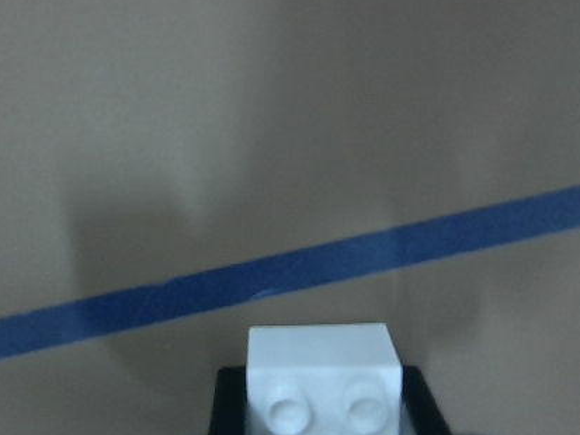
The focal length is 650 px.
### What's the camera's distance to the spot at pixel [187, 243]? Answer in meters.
0.15 m

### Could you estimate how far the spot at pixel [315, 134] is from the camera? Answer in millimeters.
144 mm

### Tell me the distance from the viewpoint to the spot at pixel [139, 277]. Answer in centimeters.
15 cm

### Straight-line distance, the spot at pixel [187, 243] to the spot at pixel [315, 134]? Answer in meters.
0.04 m

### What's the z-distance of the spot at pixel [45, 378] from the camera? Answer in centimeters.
16 cm

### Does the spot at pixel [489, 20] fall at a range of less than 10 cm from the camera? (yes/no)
No

